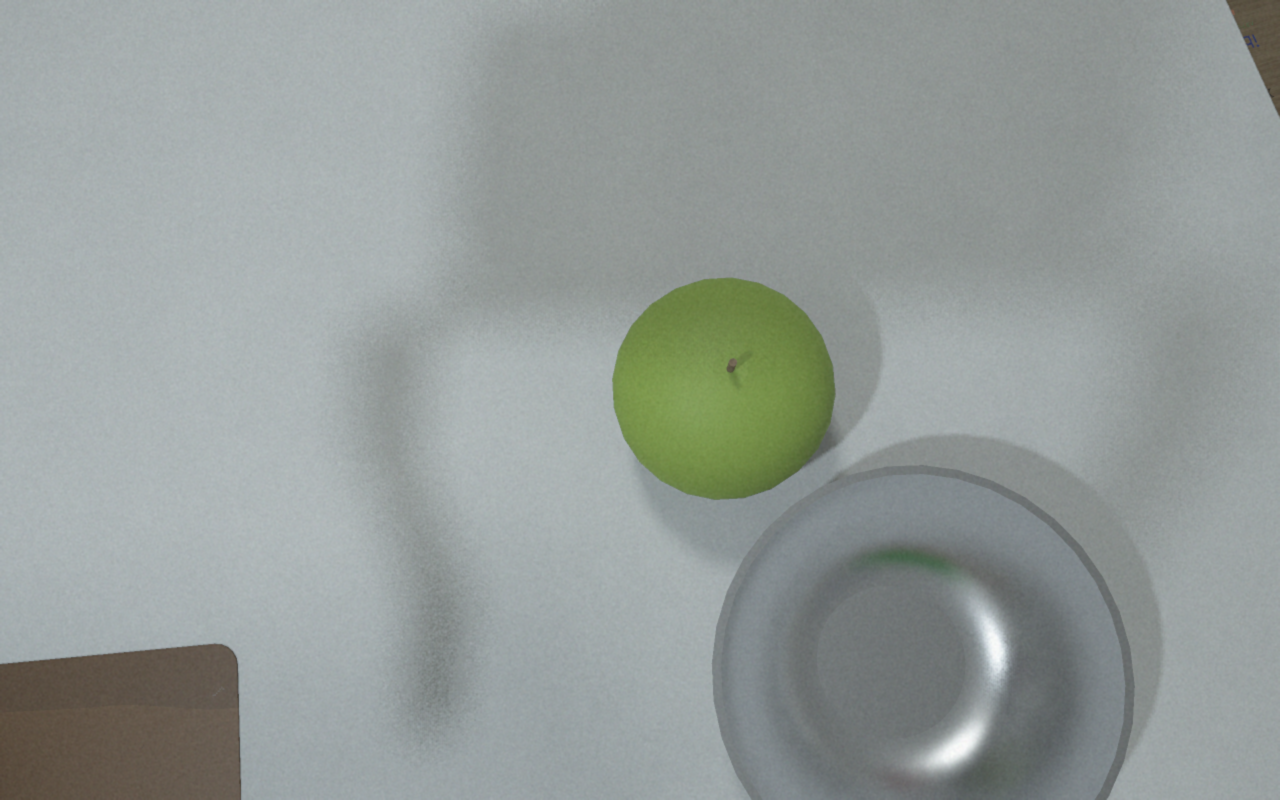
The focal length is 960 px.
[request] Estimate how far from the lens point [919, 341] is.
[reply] 372 mm.
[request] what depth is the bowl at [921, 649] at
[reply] 349 mm.
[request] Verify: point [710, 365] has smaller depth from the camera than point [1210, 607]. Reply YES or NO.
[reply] YES.
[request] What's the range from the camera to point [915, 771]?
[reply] 340 mm.
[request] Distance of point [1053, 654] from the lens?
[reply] 332 mm.
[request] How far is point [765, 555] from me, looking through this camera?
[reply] 324 mm.
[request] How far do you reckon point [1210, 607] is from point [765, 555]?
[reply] 172 mm.
